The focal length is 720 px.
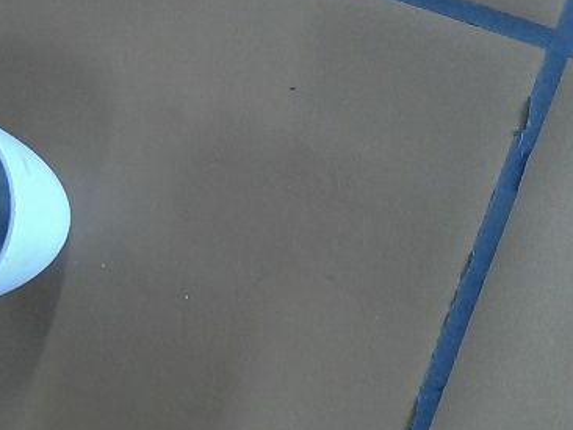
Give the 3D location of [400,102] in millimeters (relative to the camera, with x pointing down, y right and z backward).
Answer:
(-53, 53, -346)

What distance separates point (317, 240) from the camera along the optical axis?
13.51 inches

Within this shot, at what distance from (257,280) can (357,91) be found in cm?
10.1

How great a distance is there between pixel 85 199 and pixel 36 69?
0.223 ft

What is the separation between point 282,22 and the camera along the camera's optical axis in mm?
347

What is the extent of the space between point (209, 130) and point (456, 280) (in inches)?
5.34

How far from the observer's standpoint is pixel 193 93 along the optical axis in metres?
0.346

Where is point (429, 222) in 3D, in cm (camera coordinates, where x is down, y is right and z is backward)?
(0.4, 6.6, -34.4)

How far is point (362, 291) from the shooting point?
34.2cm

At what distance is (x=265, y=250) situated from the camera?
0.343 metres

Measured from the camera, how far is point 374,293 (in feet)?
1.123

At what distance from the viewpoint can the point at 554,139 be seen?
1.133 ft

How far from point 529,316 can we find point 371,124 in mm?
115

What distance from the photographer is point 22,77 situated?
34.6cm

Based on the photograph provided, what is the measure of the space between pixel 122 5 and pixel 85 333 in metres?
0.160

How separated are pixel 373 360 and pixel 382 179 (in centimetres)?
8.5

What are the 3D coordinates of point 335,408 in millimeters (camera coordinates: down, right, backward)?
(91, 23, -340)

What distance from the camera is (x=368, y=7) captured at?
347 mm
